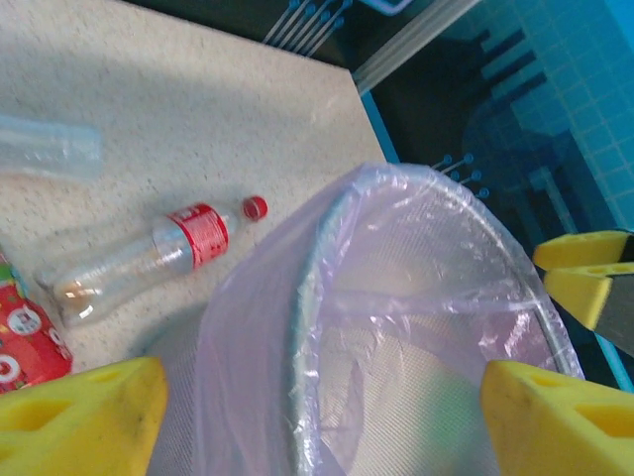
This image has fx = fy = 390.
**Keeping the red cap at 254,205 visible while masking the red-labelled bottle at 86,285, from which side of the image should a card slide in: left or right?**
left

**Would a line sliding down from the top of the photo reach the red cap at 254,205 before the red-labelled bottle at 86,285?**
yes

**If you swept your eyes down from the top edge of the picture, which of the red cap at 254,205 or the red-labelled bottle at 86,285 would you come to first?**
the red cap

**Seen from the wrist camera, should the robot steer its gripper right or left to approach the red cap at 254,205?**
left

